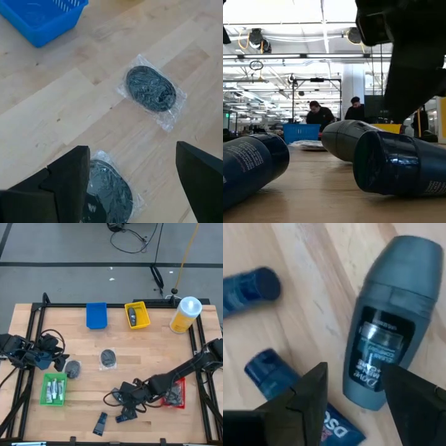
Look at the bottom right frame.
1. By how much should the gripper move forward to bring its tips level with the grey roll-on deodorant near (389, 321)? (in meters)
0.012 m
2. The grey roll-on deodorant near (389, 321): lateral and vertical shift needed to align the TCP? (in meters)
Right by 0.020 m and up by 0.024 m
